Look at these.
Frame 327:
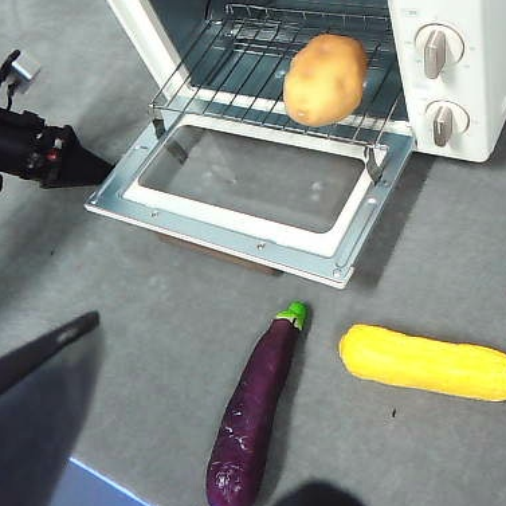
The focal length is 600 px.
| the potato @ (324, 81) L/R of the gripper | right |
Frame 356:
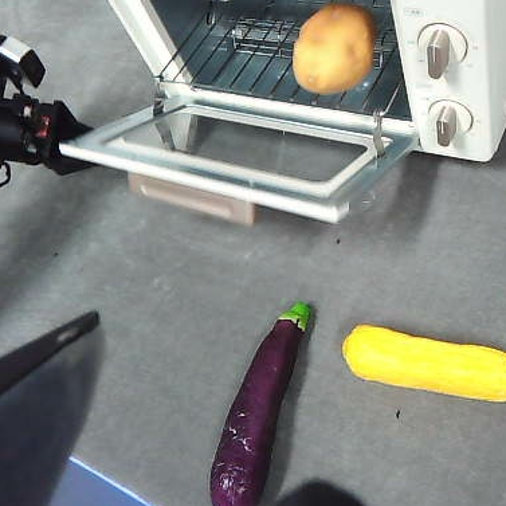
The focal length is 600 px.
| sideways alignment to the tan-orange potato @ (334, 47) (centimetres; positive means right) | 2.2 |
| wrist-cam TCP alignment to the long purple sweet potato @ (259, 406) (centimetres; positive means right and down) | [-3.4, 21.5] |
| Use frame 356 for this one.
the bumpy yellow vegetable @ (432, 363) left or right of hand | right |
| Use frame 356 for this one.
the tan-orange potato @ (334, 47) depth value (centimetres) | 48.9 |
